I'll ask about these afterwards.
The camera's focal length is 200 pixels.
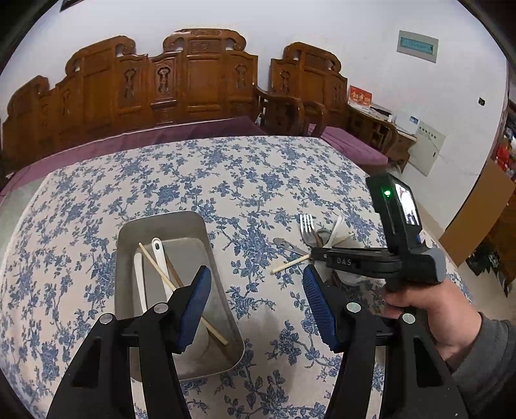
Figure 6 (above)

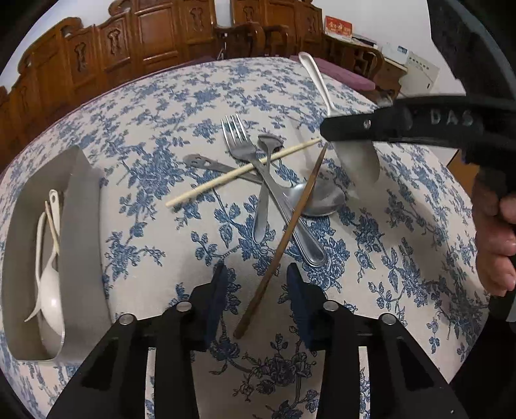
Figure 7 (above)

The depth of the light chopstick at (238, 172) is 18 cm.
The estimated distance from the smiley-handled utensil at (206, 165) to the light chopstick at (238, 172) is 4 cm.
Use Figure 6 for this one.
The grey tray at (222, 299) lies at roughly 23 cm from the camera.
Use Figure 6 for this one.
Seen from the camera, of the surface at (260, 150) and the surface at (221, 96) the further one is the surface at (221, 96).
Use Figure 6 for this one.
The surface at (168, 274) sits 24 cm from the camera.
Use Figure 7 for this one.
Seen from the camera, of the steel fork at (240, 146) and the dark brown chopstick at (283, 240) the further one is the steel fork.
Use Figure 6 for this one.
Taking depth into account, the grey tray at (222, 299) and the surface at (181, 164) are 36 cm apart.
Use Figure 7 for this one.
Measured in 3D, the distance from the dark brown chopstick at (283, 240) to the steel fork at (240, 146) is 11 cm.
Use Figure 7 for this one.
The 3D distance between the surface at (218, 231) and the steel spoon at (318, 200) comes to 9 cm.
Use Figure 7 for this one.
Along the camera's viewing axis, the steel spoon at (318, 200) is 17 cm out.
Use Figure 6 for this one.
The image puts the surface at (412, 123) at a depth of 121 cm.
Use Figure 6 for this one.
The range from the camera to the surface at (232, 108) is 112 cm.
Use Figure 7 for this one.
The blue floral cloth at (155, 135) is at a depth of 22 cm.
